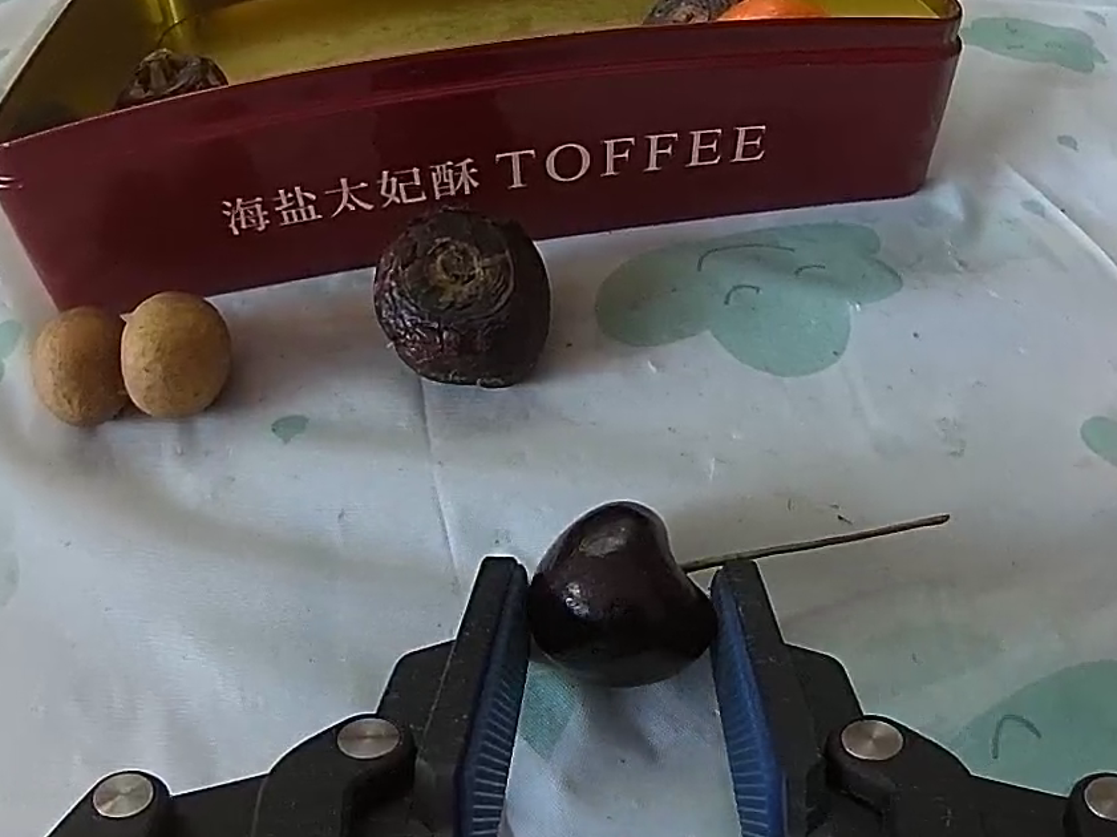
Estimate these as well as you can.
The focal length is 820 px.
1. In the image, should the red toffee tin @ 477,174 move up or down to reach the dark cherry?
Down
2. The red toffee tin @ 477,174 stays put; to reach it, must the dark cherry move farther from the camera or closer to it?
Farther
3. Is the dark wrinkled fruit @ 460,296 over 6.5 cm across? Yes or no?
No
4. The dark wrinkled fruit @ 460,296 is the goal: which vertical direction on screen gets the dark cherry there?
Up
